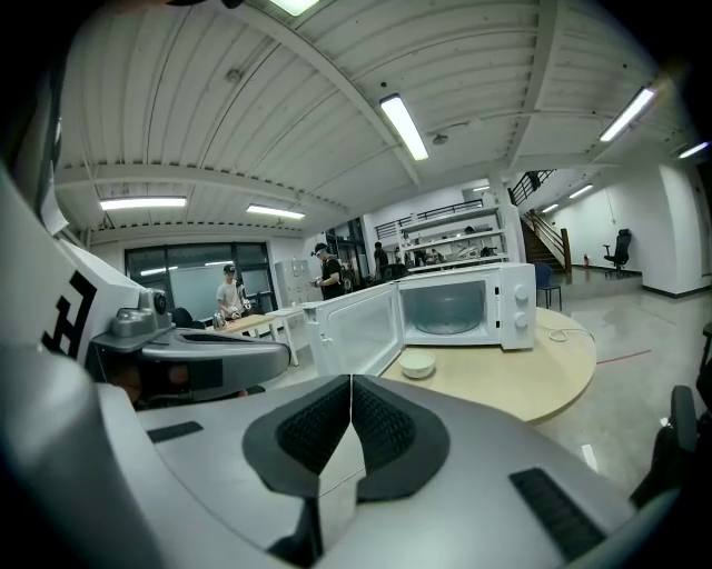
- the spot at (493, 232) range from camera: 2.45 m.
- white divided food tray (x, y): No white divided food tray visible.
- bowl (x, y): (417, 362)
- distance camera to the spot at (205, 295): 3.29 m.
